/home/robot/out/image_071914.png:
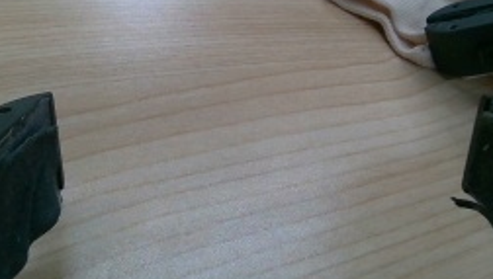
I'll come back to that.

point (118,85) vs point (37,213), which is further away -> point (118,85)
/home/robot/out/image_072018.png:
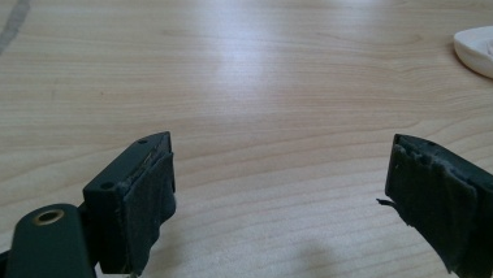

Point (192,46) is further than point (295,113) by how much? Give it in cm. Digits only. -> 2.6
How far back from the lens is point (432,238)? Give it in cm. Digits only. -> 7.5
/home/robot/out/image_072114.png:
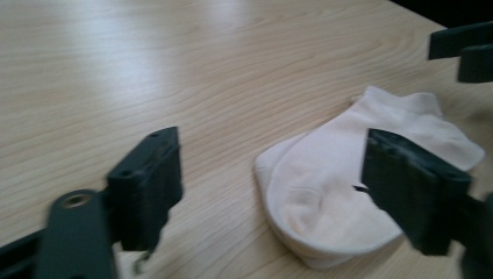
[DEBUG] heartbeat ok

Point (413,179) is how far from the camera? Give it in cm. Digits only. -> 6.8
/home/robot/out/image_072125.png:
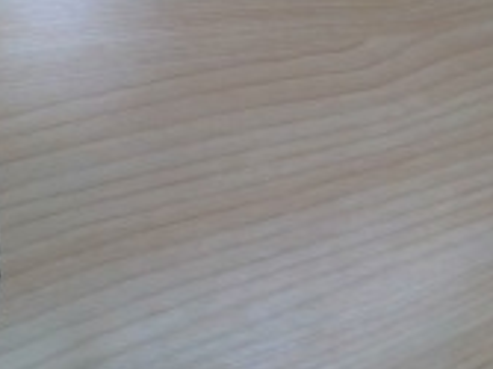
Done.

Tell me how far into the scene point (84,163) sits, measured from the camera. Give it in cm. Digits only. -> 16.3
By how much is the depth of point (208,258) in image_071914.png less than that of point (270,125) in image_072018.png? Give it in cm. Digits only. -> 4.0
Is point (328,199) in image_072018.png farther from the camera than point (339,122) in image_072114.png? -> no
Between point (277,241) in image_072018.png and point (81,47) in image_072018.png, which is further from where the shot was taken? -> point (81,47) in image_072018.png
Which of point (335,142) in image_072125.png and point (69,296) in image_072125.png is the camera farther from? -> point (335,142) in image_072125.png
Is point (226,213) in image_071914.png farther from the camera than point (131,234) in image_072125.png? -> no
